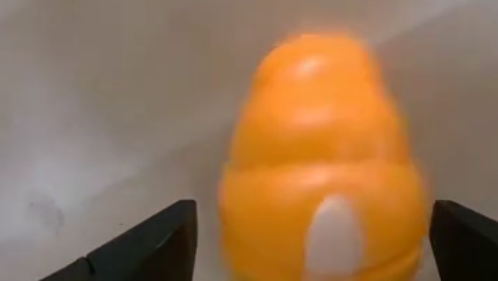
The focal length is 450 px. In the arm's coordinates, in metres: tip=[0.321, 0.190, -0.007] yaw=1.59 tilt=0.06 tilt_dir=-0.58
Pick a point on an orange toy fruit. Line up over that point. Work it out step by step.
Orange toy fruit: pixel (324, 196)
Spot straight below the gripper: (323, 224)
Offset right in the picture ≈ -0.002 m
Offset up in the picture ≈ 0.021 m
Picture right, in the arm's axes = (cos(yaw), sin(yaw)) = (cos(1.59), sin(1.59)) = (-0.019, 1.000)
Picture up, in the arm's axes = (-sin(yaw), cos(yaw)) = (-1.000, -0.019)
Move = offset right × picture right + offset up × picture up = -0.002 × (-0.019, 1.000) + 0.021 × (-1.000, -0.019) = (-0.021, -0.002) m
Goal = tip + move = (0.321, 0.190) + (-0.021, -0.002) = (0.300, 0.188) m
Distance to move = √((-0.021)² + (-0.002)²) = 0.021 m
Lined up before moving (within 0.02 m)? 0.021 ≥ 0.02, so no
